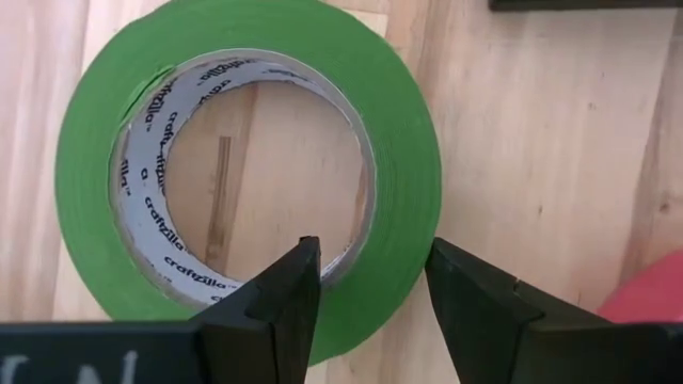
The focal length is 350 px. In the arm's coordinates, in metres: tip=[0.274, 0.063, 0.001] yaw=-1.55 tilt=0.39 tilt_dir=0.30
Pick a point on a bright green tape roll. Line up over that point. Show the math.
Bright green tape roll: at (406, 160)
Where the gripper would land: (376, 255)
Error right in the image ≈ 0.010 m
Error up in the image ≈ 0.029 m
Image right, in the arm's axes = (cos(yaw), sin(yaw)) = (cos(-1.55), sin(-1.55)) = (0.021, -1.000)
Image up, in the arm's axes = (-sin(yaw), cos(yaw)) = (1.000, 0.021)
Move = error right × image right + error up × image up = 0.010 × (0.021, -1.000) + 0.029 × (1.000, 0.021) = (0.029, -0.009) m
New position = tip + move = (0.274, 0.063) + (0.029, -0.009) = (0.303, 0.054) m
Distance to move = √(0.029² + (-0.009)²) = 0.030 m
Lined up before moving (within 0.02 m)? 0.030 ≥ 0.02, so no
